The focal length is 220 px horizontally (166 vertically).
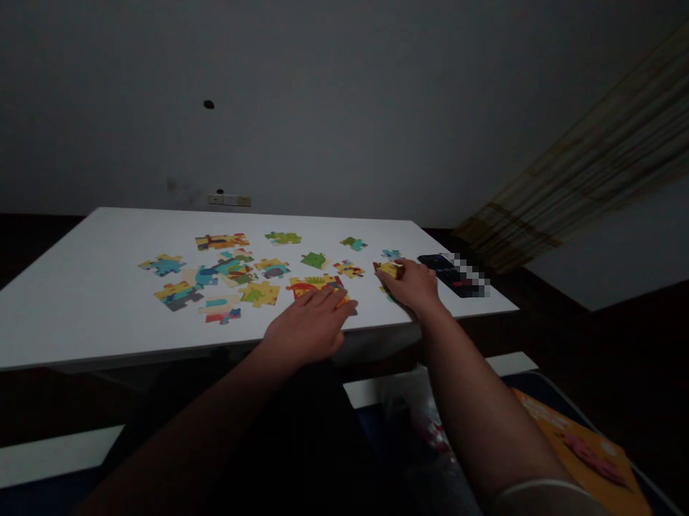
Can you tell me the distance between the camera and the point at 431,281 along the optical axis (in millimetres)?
473

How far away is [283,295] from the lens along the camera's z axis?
1.258 ft

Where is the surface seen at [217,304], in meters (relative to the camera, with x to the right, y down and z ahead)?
(-0.205, 0.098, 0.332)

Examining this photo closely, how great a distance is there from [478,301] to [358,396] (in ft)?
1.28

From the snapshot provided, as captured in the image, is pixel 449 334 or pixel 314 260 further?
pixel 314 260

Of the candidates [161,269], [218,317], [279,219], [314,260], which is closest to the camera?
[218,317]

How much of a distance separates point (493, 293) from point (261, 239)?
1.829 ft

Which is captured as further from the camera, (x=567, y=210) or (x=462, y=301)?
(x=567, y=210)

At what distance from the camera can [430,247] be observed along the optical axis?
659 millimetres

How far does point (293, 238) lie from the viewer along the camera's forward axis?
0.53 meters

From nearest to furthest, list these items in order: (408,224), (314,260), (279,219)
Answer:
1. (314,260)
2. (279,219)
3. (408,224)

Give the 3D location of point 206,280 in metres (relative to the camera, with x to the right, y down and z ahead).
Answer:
(-0.245, 0.052, 0.362)

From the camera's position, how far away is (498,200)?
6.084ft

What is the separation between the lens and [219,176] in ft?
3.93

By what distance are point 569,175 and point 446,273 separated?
5.381ft

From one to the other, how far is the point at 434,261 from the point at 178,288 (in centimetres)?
56.8

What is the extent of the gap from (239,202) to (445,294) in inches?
50.91

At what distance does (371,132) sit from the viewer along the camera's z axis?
5.423ft

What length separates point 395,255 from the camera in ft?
1.93

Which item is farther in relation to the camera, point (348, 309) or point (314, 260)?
point (314, 260)

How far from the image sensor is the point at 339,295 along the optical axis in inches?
15.41

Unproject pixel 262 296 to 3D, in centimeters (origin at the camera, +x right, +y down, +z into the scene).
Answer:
(-14.2, 8.8, 36.6)

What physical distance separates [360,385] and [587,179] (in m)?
1.92
